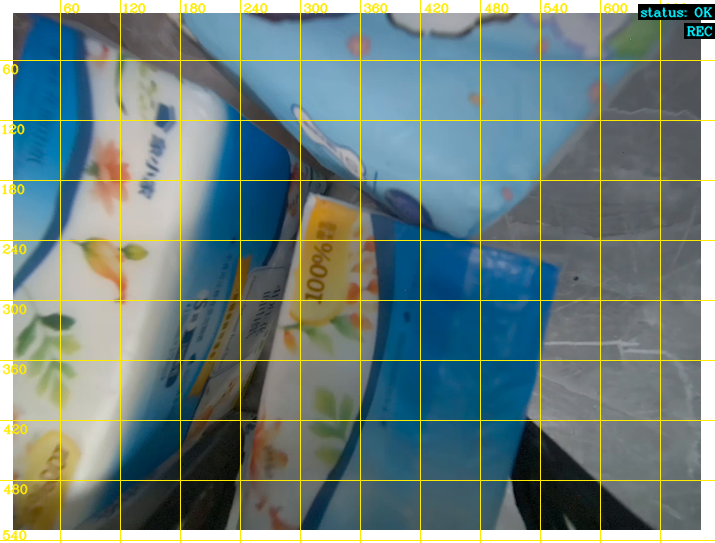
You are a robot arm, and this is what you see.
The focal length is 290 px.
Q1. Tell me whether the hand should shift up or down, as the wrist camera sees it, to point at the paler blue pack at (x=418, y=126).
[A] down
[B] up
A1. [B]

